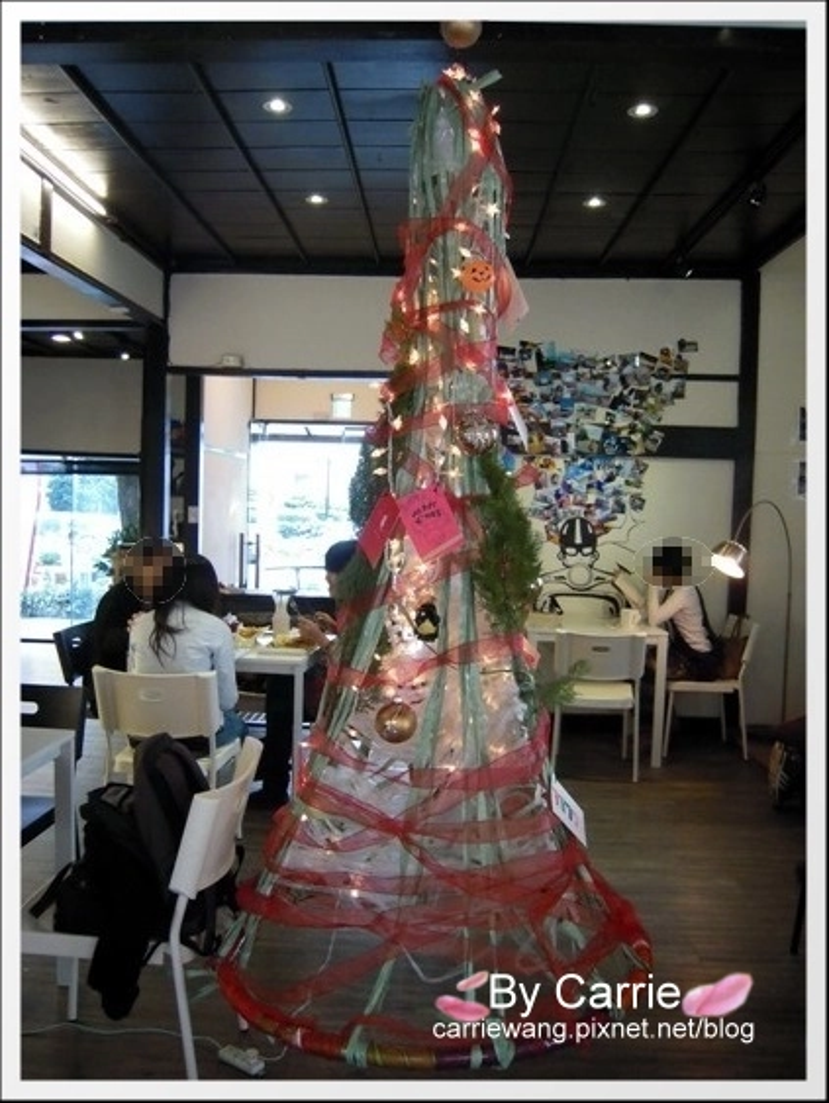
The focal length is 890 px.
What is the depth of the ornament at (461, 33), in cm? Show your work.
Endpoints: (440, 31), (481, 31)
Actual size ≈ 12.2 cm
Size in the image = 481 − 440 = 41 px
Depth = focal length × actual size / size in the image = 890 × 12.2 / 41 = 264.8 cm
